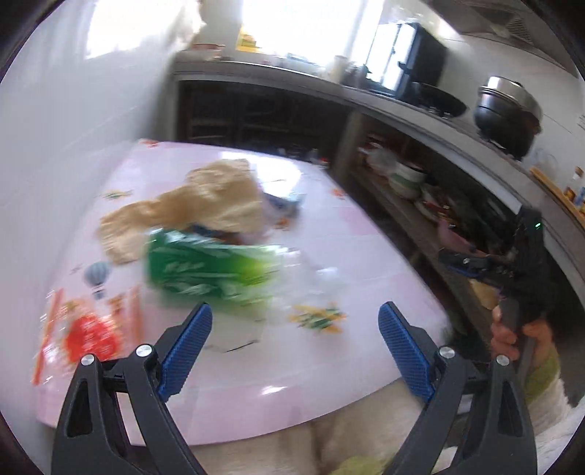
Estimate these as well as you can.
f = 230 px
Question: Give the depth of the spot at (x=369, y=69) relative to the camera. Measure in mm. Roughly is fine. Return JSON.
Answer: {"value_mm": 1251}

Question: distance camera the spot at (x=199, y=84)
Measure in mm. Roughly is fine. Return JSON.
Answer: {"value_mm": 1156}

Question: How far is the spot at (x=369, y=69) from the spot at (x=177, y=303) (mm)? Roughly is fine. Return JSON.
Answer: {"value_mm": 1887}

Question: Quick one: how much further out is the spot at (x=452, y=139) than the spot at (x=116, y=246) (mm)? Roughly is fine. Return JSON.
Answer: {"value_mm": 253}

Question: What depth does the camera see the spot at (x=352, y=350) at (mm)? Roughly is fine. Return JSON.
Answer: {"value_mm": 236}

